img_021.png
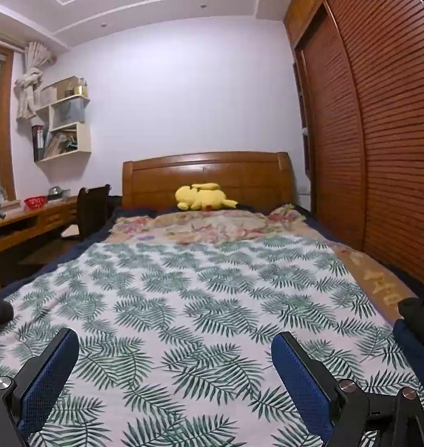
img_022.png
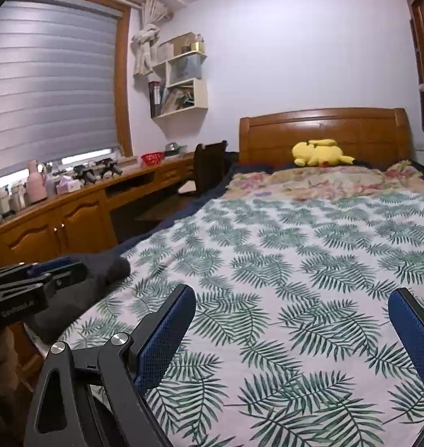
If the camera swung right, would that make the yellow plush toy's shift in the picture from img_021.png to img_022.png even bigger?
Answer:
No.
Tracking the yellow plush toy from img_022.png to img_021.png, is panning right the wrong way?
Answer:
Yes.
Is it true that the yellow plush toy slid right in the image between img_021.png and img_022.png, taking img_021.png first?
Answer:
Yes.
